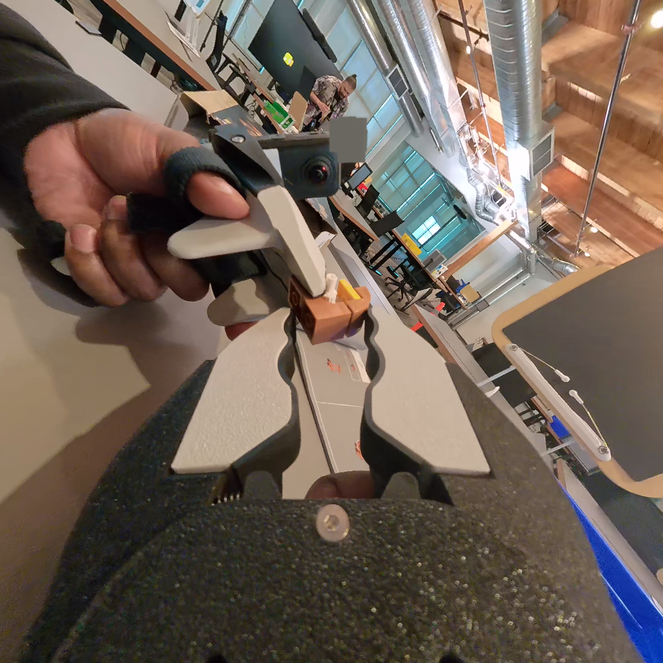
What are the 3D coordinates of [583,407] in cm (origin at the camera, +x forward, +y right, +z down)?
(44.4, 40.2, 12.2)

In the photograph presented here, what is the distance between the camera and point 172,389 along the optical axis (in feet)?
0.574

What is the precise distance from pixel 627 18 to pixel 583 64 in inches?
13.62

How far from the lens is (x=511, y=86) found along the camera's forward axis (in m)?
2.943

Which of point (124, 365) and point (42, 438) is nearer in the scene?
point (42, 438)

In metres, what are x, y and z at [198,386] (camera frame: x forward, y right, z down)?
(0.082, -0.039, 0.016)

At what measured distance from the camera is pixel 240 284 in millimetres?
170

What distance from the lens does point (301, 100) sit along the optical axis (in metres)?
2.989

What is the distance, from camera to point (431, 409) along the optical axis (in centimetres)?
7.7

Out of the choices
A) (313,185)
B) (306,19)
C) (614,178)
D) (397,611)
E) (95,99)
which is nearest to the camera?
(397,611)

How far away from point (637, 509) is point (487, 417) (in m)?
2.630

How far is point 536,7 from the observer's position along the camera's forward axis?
2.305 metres

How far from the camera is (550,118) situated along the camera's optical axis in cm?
399.6

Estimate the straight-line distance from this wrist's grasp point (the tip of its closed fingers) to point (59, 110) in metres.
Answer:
0.184

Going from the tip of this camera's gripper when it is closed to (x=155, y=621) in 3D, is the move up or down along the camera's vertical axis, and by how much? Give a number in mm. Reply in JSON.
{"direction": "down", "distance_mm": 50}

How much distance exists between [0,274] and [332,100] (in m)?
4.786

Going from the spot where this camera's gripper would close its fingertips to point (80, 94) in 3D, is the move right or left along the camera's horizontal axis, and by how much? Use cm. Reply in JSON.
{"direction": "left", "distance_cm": 14.4}

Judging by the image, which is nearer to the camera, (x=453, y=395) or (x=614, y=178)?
(x=453, y=395)

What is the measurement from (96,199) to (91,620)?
0.193 metres

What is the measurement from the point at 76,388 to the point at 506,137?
5137mm

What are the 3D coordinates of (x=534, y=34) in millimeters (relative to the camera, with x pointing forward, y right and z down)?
(2477, 1809, -2646)

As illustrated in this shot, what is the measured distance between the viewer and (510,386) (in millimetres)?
2376

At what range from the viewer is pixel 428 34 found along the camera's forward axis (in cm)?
414.7

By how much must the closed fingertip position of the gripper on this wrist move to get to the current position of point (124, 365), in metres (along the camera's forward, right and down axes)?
(0.020, -0.121, 0.030)

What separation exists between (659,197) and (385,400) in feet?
16.977

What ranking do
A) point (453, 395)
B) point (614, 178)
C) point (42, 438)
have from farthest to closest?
point (614, 178) > point (42, 438) > point (453, 395)

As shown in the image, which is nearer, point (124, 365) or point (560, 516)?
point (560, 516)
